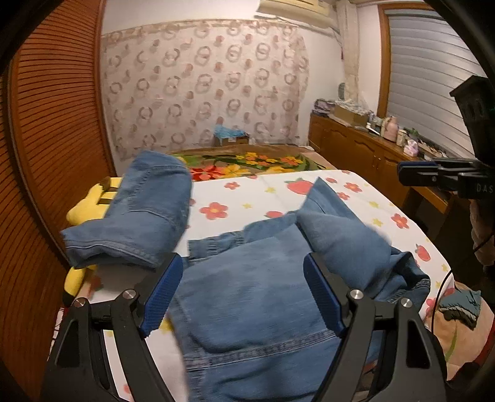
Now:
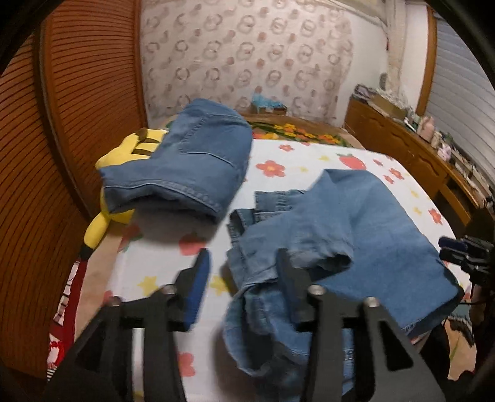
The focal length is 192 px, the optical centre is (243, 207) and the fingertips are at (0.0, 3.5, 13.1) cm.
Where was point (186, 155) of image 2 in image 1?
[129, 213]
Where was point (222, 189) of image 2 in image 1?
[157, 243]
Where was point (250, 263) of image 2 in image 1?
[183, 304]
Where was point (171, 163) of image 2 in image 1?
[116, 222]
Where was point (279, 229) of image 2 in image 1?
[206, 273]
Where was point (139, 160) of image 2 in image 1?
[94, 220]
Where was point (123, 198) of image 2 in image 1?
[82, 257]
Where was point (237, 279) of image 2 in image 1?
[174, 320]
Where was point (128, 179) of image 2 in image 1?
[84, 240]
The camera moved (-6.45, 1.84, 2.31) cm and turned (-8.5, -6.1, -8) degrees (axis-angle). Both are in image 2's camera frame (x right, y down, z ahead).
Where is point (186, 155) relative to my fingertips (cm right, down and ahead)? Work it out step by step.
Same point in image 1: (129, 213)
Lens distortion: too large to triangulate
Estimated depth ≈ 23.4 cm
Right of the camera ≈ -7.3 cm
Down from the camera ≈ -6.7 cm
Offset = (right, down, depth) - fingertips = (-7.3, -6.7, 23.4) - (0.0, 3.5, 13.1) = (-7.3, -10.2, 10.3) cm
Is that point where the fingertips would close? no
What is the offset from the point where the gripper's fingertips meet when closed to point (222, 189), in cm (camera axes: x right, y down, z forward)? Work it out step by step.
Same point in image 1: (157, 243)
Lens distortion: too large to triangulate
Estimated depth ≈ 21.8 cm
Right of the camera = (x - centre x) * depth / focal length = (222 - 243) * 21.8 / 192 = -2.4 cm
Down from the camera = (y - centre y) * depth / focal length = (189 - 207) * 21.8 / 192 = -2.0 cm
Offset = (right, down, depth) - fingertips = (-2.4, -2.0, 21.8) - (0.0, 3.5, 13.1) = (-2.4, -5.5, 8.7) cm
Is that point where the fingertips would close? no
